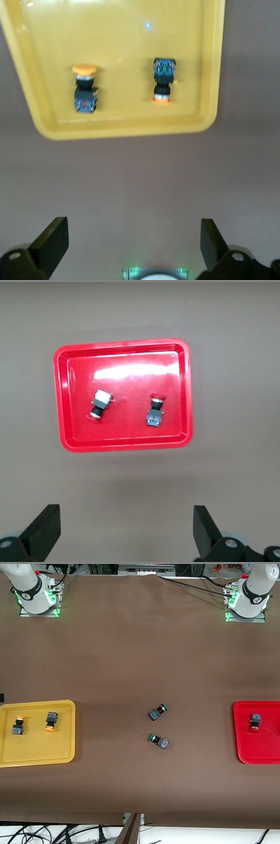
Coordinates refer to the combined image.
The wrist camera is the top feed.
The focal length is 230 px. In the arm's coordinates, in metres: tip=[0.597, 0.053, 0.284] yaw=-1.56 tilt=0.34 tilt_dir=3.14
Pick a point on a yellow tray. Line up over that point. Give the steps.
Yellow tray: at (122, 46)
Going straight down, the gripper lands at: (144, 104)
Error right in the image ≈ -0.035 m
Error up in the image ≈ 0.101 m
Image right, in the arm's axes = (cos(yaw), sin(yaw)) = (cos(-1.56), sin(-1.56)) = (0.011, -1.000)
Image up, in the arm's axes = (-sin(yaw), cos(yaw)) = (1.000, 0.011)
Move = error right × image right + error up × image up = -0.035 × (0.011, -1.000) + 0.101 × (1.000, 0.011) = (0.101, 0.036) m
Target = tip + move = (0.597, 0.053) + (0.101, 0.036) = (0.698, 0.089) m
Length of the move = √(0.101² + 0.036²) = 0.107 m
Lined up already (within 0.02 m)? 0.107 ≥ 0.02, so no
